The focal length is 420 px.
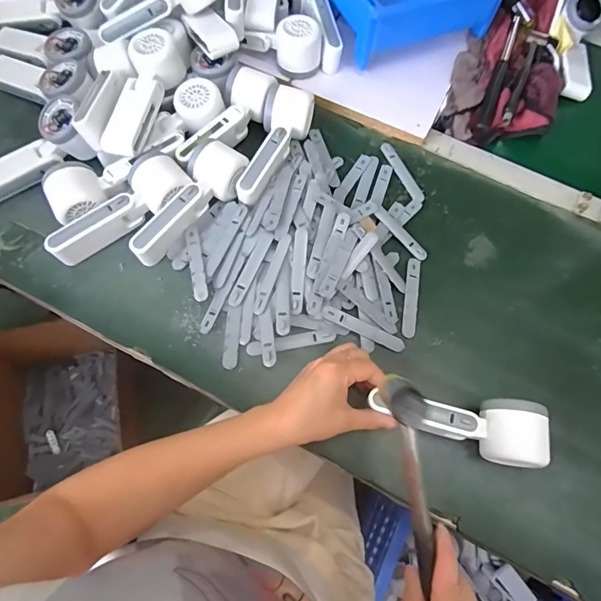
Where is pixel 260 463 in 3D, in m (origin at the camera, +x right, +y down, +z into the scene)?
(-0.047, 0.190, 0.495)

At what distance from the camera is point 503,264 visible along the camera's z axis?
0.508 m

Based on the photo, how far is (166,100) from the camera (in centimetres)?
52.8

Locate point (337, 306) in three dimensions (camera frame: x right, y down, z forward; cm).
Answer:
(4.1, 0.6, 47.5)

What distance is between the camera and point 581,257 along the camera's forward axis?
51.2cm

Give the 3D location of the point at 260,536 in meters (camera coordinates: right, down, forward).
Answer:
(-0.044, 0.262, 0.471)

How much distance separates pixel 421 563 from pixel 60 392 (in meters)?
1.037

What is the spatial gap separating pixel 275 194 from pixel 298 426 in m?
0.271

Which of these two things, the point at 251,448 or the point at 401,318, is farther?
the point at 401,318

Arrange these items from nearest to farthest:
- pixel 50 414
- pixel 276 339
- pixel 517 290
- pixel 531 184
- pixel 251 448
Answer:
pixel 251 448 → pixel 276 339 → pixel 517 290 → pixel 531 184 → pixel 50 414

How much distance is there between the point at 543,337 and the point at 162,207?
1.474 feet

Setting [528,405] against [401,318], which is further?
[401,318]

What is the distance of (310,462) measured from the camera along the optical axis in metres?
0.528

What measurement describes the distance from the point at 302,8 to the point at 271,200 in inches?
12.42

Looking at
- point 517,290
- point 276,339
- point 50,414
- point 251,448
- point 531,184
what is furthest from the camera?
point 50,414

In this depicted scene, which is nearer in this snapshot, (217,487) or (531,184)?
(217,487)

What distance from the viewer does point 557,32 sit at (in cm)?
63.5

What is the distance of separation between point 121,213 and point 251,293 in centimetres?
17.0

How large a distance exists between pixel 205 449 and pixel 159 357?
0.399 feet

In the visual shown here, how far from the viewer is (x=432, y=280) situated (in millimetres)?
493

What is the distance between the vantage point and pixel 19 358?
1027 mm

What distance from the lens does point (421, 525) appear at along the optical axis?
0.305 meters

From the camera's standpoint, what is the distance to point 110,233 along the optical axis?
0.483 m
